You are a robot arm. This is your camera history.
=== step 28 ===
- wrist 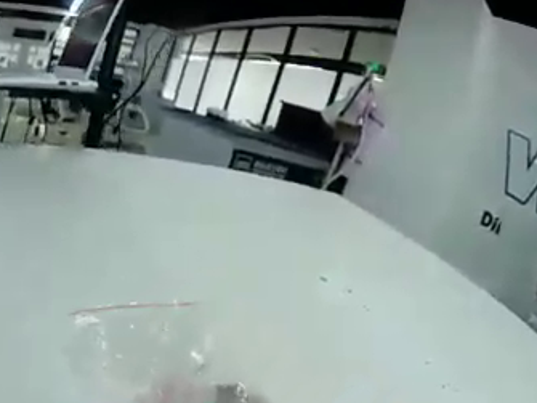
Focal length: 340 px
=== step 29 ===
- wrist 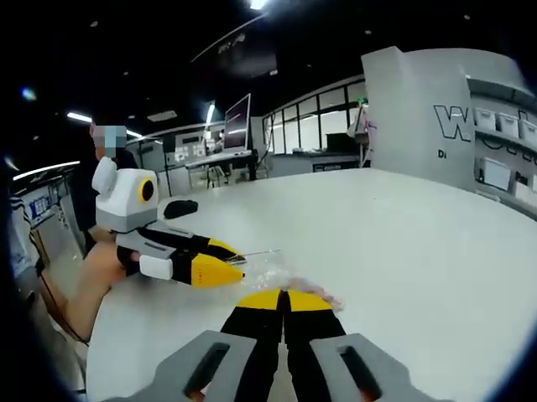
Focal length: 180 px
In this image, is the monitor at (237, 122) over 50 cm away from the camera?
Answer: Yes.
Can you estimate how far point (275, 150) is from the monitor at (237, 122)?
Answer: About 501.0 cm.
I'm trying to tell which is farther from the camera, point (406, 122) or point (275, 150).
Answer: Point (275, 150).
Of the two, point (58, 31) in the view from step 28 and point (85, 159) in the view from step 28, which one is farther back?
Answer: Point (58, 31) in the view from step 28.
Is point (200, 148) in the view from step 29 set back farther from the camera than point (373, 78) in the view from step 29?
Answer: Yes.
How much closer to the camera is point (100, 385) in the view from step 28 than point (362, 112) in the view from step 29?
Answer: 218.5 cm.
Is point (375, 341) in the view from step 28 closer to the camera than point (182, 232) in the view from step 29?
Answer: No.
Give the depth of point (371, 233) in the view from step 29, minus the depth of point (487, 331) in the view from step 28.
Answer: -19.6 cm.
